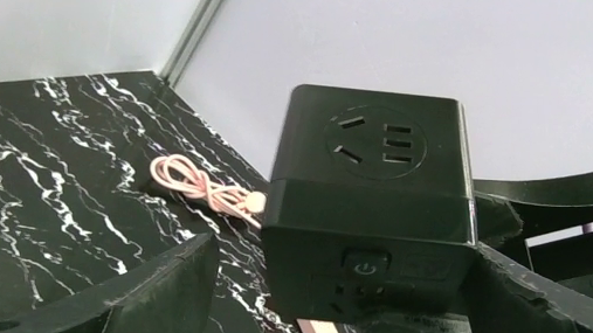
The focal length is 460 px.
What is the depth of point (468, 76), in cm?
78.4
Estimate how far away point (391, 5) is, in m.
0.79
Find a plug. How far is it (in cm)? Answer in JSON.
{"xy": [370, 221], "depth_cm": 12.0}
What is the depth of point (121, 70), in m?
0.86
